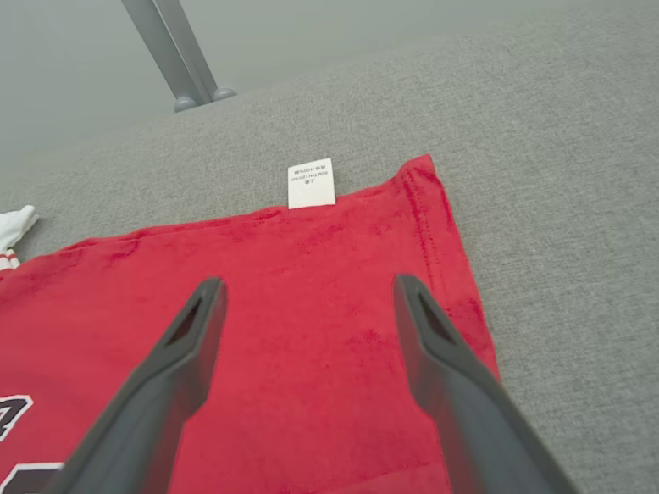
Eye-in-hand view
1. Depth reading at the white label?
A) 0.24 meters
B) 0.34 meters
A
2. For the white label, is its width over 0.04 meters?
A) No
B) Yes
A
